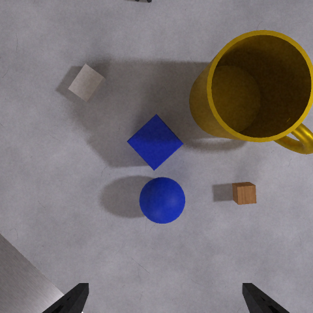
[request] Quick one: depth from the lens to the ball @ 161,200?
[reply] 23.5 centimetres
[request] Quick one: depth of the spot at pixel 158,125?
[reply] 23.5 centimetres
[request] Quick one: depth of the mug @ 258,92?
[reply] 26.4 centimetres
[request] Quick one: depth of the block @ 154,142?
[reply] 23.7 centimetres
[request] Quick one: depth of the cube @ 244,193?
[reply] 26.0 centimetres
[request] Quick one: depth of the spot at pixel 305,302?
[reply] 29.1 centimetres
